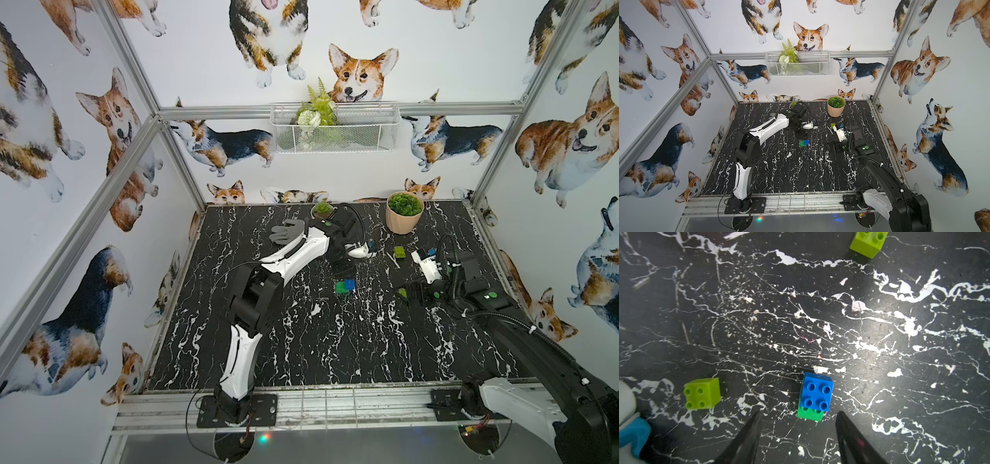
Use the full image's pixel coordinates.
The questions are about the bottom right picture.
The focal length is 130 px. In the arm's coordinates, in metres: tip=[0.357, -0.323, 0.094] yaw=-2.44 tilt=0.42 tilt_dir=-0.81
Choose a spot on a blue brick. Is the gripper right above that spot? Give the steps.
Blue brick: at (817, 391)
Where the gripper would land: (801, 394)
Offset right in the picture ≈ 0.017 m
Offset up in the picture ≈ 0.003 m
Picture right, in the arm's axes = (cos(yaw), sin(yaw)) = (cos(-2.44), sin(-2.44)) = (-0.764, -0.645)
Picture up, in the arm's axes = (-sin(yaw), cos(yaw)) = (0.645, -0.764)
Move = offset right · picture right + offset up · picture up = 0.017 · (-0.764, -0.645) + 0.003 · (0.645, -0.764) = (-0.011, -0.013) m
New position = tip + move = (0.357, -0.323) + (-0.011, -0.013) = (0.346, -0.336) m
Distance to move = √((-0.011)² + (-0.013)²) = 0.017 m
Lined up (within 0.02 m)? 0.017 < 0.02, so yes
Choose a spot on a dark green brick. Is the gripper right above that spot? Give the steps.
Dark green brick: at (809, 413)
Where the gripper would land: (801, 394)
Offset right in the picture ≈ 0.010 m
Offset up in the picture ≈ -0.030 m
Picture right, in the arm's axes = (cos(yaw), sin(yaw)) = (cos(-2.44), sin(-2.44)) = (-0.764, -0.645)
Picture up, in the arm's axes = (-sin(yaw), cos(yaw)) = (0.645, -0.764)
Move = offset right · picture right + offset up · picture up = 0.010 · (-0.764, -0.645) + (-0.030) · (0.645, -0.764) = (-0.027, 0.016) m
New position = tip + move = (0.357, -0.323) + (-0.027, 0.016) = (0.330, -0.307) m
Distance to move = √((-0.027)² + 0.016²) = 0.031 m
Lined up (within 0.02 m)? 0.031 ≥ 0.02, so no
